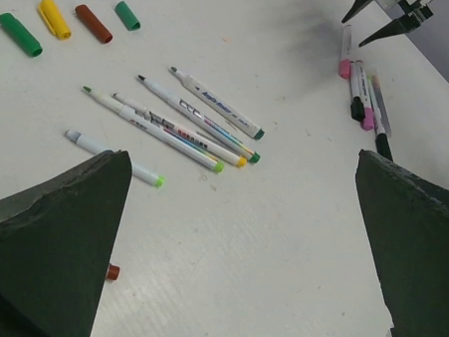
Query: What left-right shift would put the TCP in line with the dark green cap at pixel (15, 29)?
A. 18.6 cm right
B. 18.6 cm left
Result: B.
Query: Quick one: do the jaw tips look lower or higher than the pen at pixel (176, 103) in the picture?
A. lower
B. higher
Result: A.
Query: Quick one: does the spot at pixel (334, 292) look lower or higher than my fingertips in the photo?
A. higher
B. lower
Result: B.
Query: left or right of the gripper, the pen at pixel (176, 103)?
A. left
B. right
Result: A.
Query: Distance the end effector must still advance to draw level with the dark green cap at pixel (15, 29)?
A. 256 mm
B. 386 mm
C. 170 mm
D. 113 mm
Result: C.
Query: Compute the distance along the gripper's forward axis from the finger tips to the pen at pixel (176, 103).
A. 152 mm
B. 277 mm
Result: A.
